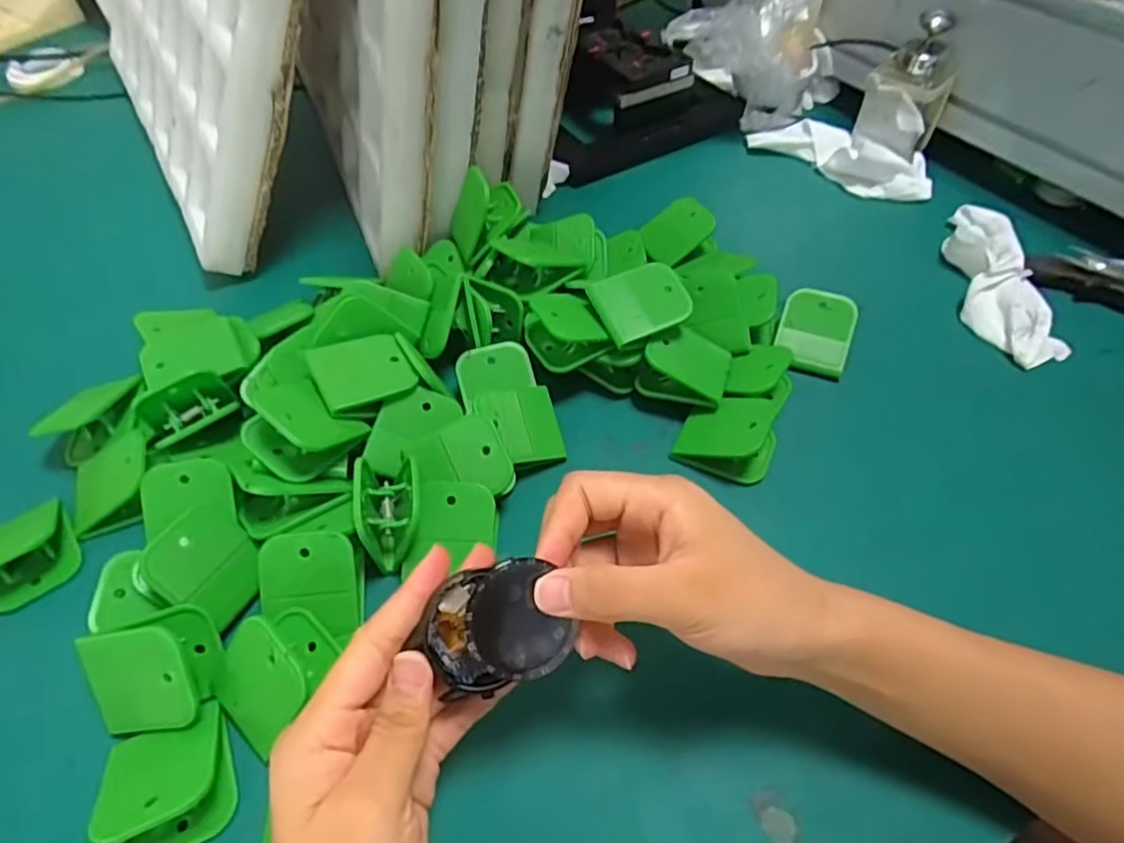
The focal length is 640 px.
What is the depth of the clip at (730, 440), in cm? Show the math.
Edges: (672, 449), (770, 449)
Real size: about 5.9 cm
Size in the image = 770 - 672 = 98 px
Distance from the camera = focal length * real size / size in the image = 640 * 5.9 / 98 = 38.5 cm
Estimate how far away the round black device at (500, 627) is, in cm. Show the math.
Edges: (433, 673), (576, 620)
Real size: about 5.7 cm
Size in the image = sqrt((576 - 433)^2 + (673 - 620)^2) = 153 px
Distance from the camera = focal length * real size / size in the image = 640 * 5.7 / 153 = 23.8 cm
